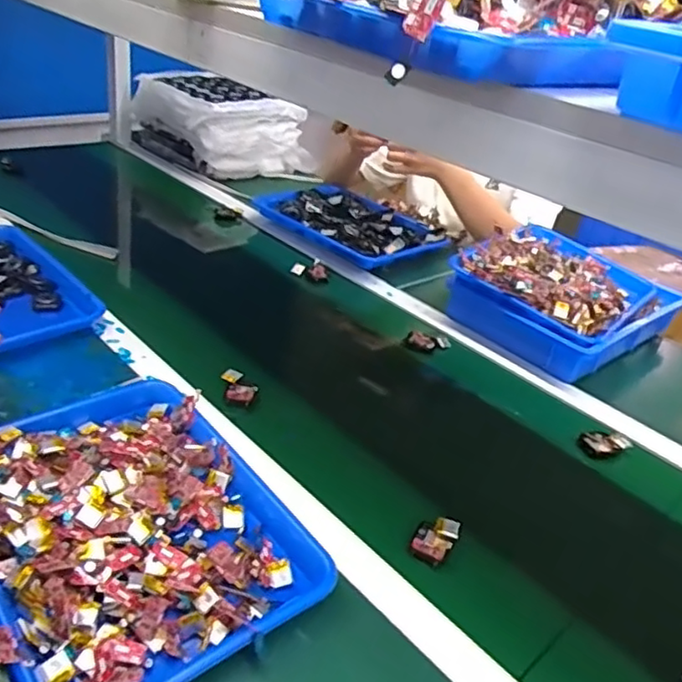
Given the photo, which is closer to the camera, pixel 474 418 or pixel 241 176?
pixel 241 176

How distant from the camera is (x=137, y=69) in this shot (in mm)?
1391

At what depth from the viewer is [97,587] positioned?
1.641 ft

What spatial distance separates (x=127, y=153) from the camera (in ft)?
5.002

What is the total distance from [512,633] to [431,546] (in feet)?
0.321

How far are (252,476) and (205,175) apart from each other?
85.8 centimetres

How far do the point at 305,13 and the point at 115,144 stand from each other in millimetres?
1248

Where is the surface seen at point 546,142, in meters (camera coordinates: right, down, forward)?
(0.120, -0.117, 0.385)

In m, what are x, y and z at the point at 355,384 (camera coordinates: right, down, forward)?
(0.031, 0.104, 1.544)

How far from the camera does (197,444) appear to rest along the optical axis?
0.642m

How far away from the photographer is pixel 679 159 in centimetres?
34.7

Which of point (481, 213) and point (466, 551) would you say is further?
point (481, 213)

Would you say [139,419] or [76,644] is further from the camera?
[139,419]

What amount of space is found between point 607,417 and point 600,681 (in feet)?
1.318

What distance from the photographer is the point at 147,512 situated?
56.9cm

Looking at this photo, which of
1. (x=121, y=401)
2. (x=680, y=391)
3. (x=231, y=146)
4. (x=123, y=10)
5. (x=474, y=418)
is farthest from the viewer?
(x=474, y=418)

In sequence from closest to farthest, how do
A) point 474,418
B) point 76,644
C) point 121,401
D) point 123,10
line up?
point 76,644, point 123,10, point 121,401, point 474,418

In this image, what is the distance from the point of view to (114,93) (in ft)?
4.594

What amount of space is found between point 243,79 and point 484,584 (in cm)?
49.0

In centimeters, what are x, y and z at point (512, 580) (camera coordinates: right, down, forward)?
(15.6, 21.9, 60.1)

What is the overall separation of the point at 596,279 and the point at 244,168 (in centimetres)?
73.1

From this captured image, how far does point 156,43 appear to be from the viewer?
2.024 ft

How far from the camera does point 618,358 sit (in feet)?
3.185
